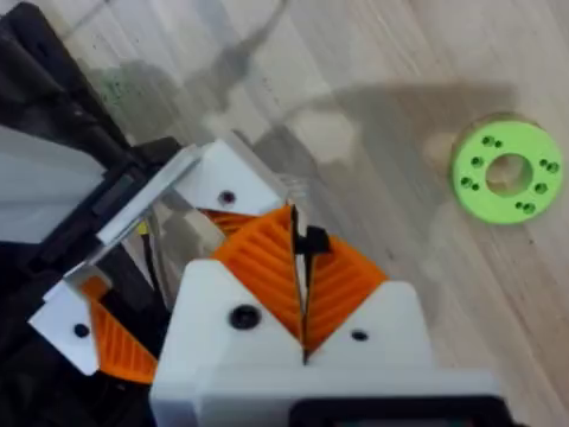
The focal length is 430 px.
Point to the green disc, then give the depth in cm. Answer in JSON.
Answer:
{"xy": [509, 169], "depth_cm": 37.5}

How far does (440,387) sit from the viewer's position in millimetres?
103

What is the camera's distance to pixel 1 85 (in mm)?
235

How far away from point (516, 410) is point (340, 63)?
38.2cm

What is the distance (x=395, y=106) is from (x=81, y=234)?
0.27 meters

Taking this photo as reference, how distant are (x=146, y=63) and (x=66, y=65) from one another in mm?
75

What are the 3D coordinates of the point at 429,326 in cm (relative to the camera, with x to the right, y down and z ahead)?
(14.3, 11.2, 42.6)

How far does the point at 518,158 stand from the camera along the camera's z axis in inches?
14.60

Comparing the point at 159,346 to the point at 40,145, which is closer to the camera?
the point at 40,145

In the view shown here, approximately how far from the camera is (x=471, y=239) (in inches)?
15.62

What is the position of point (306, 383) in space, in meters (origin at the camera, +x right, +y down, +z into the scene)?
(0.005, 0.041, 0.106)

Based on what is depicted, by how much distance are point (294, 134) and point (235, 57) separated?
3.42 inches

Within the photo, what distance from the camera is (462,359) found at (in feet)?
1.41

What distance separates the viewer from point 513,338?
41.4 centimetres

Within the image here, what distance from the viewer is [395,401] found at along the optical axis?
101 millimetres

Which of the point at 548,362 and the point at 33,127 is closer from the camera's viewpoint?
the point at 33,127

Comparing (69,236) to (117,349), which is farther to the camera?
(117,349)

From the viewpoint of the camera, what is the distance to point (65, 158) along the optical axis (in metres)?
0.22
